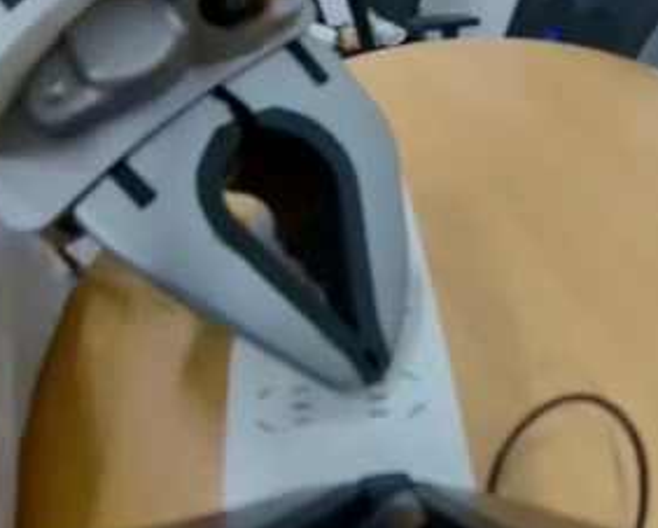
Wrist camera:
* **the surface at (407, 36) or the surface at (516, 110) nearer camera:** the surface at (516, 110)
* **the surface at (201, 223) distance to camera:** 11.1 cm
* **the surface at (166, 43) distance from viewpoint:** 9.7 cm
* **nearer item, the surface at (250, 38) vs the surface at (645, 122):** the surface at (250, 38)
